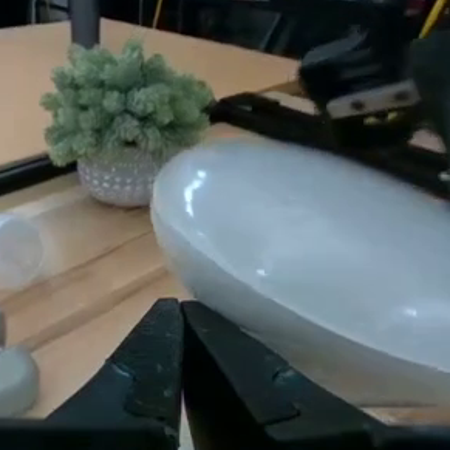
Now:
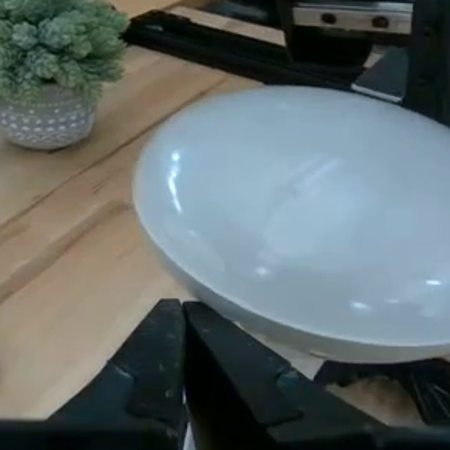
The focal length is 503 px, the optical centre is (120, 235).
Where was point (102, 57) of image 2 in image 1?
[183, 127]
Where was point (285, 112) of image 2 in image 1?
[311, 168]
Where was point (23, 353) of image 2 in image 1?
[68, 386]
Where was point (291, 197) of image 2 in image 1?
[297, 237]
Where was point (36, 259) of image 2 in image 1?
[95, 303]
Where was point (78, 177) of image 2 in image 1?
[148, 234]
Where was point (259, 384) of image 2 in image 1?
on the gripper
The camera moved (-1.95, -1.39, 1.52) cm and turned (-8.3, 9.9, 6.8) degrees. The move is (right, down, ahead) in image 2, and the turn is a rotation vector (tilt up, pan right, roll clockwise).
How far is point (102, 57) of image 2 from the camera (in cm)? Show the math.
Match in image 1: (183, 127)
Lens distortion: small
Without the rotation = (183, 127) rotated by (8.3, -9.9, -6.8) degrees = (78, 47)
Parallax in x = 78 - 102 = -24 px
Pixels from centre = 78 - 120 = -42 px
Depth = (focal length · move right - pixels from centre · move ahead) / parallax = (503 · (-1.95) - (-42) · 1.52) / (-24) = (-980.85 - (-63.84)) / (-24) = -917.01 / (-24) = 38.2 cm
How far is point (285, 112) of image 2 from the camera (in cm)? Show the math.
Match in image 1: (311, 168)
Lens distortion: small
Without the rotation = (311, 168) rotated by (8.3, -9.9, -6.8) degrees = (208, 80)
Parallax in x = 208 - 285 = -77 px
Pixels from centre = 208 - 120 = 88 px
Depth = (focal length · move right - pixels from centre · move ahead) / parallax = (503 · (-1.95) - 88 · 1.52) / (-77) = (-980.85 - 133.76) / (-77) = -1114.61 / (-77) = 14.5 cm
